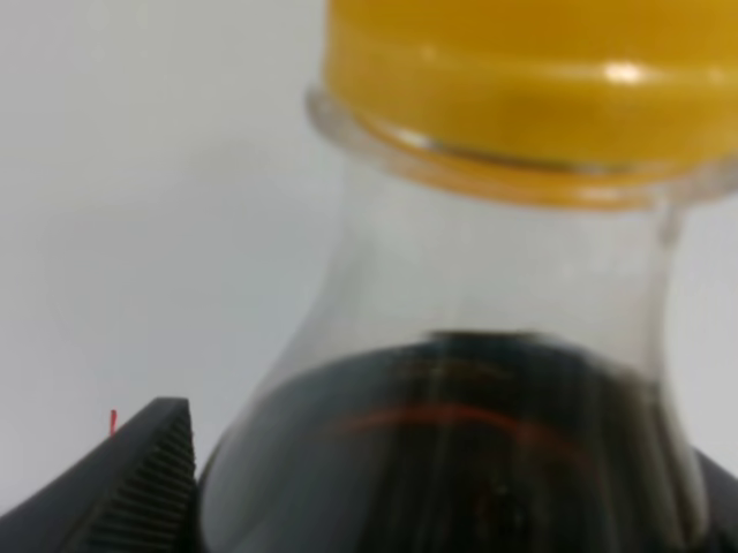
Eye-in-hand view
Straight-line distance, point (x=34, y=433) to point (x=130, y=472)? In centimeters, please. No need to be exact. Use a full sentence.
The vector from point (x=34, y=433) to point (x=130, y=472) has a length of 20 cm.

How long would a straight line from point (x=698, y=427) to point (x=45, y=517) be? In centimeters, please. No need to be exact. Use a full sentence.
Between point (x=698, y=427) and point (x=45, y=517), the distance is 26 cm.

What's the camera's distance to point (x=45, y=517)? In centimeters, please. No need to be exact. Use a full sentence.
The range from the camera to point (x=45, y=517) is 8 cm.

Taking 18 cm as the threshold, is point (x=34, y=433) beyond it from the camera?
yes

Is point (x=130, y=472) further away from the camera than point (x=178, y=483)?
no

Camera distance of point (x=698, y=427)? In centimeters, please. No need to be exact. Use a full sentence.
By my estimate, point (x=698, y=427) is 28 cm from the camera.

